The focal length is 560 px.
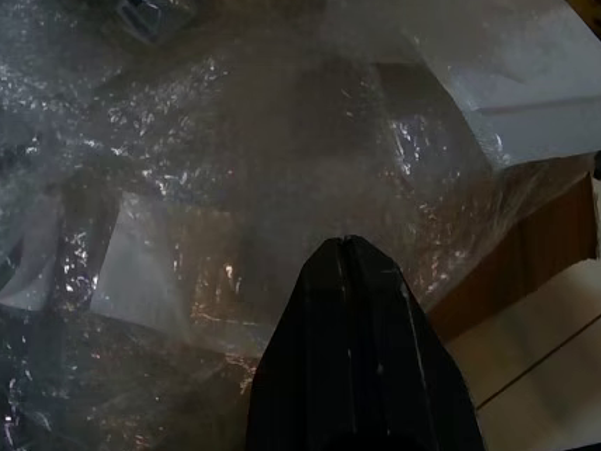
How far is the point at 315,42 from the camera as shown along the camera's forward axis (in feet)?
1.294

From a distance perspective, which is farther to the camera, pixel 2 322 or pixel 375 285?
pixel 2 322

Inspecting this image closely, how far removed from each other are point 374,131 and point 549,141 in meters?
0.122

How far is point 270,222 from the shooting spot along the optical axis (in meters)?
0.374

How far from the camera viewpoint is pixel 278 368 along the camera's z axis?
81 mm

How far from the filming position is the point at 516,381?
0.714 m

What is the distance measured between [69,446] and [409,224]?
266 mm

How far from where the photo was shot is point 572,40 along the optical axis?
0.469 m

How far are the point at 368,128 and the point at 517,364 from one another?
0.472 meters

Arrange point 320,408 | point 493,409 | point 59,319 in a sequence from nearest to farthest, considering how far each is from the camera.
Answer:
point 320,408 < point 59,319 < point 493,409

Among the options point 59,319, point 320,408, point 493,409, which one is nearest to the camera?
point 320,408

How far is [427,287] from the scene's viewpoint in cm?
42.6

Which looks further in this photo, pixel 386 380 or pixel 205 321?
pixel 205 321

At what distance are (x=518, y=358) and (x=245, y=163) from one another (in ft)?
1.710

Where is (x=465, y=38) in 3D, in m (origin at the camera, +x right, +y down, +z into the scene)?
(0.123, -0.139, 0.407)

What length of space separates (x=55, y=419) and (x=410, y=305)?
343mm

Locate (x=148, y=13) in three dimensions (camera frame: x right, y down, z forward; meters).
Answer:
(-0.100, -0.140, 0.359)

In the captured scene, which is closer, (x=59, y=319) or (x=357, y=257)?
(x=357, y=257)

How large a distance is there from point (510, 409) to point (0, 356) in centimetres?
57.6

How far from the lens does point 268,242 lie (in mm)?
373

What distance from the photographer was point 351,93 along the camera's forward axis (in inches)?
15.44

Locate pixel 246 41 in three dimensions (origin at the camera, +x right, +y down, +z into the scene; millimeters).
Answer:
(-37, -129, 383)

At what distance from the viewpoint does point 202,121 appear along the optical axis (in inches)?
14.78
